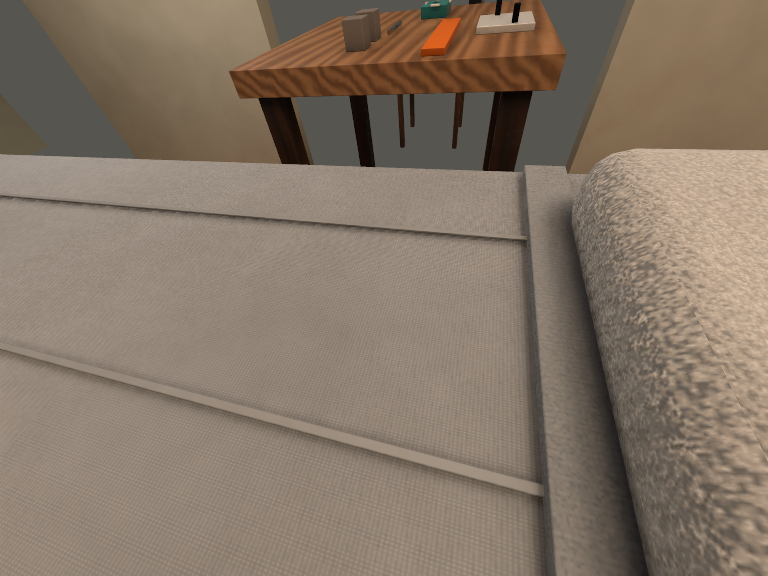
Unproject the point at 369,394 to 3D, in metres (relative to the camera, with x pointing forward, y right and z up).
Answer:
(0.324, -0.016, -0.115)

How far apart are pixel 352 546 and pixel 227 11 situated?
79.34 inches

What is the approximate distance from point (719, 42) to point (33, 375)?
2.053 m

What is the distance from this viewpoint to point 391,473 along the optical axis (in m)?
0.273

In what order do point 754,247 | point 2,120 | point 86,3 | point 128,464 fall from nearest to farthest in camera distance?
point 754,247, point 128,464, point 86,3, point 2,120

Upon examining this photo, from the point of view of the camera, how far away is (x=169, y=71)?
1679 mm

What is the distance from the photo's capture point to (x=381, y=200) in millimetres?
574

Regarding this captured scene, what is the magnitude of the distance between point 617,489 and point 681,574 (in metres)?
0.069

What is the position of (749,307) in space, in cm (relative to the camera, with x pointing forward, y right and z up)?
(20.5, 25.0, -1.3)

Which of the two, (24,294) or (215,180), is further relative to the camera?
(215,180)

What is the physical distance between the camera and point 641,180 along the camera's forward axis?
322mm

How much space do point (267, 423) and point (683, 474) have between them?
0.331m

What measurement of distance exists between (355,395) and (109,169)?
95.5cm

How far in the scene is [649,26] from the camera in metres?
1.094

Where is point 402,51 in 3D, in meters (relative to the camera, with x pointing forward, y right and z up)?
(0.682, 0.042, 0.538)

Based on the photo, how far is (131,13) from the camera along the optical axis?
1.508m

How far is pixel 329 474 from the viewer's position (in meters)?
0.278

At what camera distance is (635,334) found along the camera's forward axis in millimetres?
242

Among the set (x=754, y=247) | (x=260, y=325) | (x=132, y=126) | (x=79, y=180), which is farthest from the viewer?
(x=132, y=126)

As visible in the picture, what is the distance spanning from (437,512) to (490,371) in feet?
0.469

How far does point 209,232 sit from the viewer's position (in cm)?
55.9

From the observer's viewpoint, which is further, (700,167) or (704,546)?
(700,167)

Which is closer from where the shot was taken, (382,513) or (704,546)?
(704,546)
